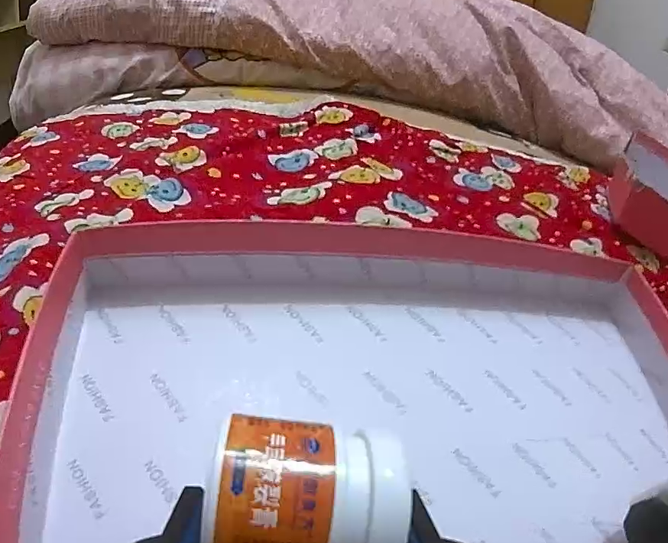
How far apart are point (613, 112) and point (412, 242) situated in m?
0.656

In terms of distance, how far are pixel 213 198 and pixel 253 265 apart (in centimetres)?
10.9

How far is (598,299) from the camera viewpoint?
0.233 meters

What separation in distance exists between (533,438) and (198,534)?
137 mm

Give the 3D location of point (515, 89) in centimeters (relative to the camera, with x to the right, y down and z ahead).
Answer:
(26.7, -28.2, 62.8)

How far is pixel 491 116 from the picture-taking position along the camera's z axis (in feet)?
2.109

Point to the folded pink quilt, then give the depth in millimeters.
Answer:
(316, 26), 588 millimeters

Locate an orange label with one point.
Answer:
(301, 500)

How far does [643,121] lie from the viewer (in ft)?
1.994

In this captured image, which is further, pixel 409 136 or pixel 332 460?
pixel 409 136

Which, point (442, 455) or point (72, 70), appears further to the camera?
point (72, 70)

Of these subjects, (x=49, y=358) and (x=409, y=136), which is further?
(x=409, y=136)

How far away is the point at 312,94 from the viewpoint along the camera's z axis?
1.988 feet

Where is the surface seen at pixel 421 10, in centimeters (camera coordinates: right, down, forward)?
(13.6, -40.4, 62.7)

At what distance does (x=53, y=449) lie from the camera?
12.6 cm

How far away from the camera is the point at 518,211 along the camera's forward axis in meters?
0.343

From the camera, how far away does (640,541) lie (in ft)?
0.378

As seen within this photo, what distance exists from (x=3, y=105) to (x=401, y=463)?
215.9 cm

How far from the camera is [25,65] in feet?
1.885

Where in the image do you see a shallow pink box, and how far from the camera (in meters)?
[41,347], 0.130 meters
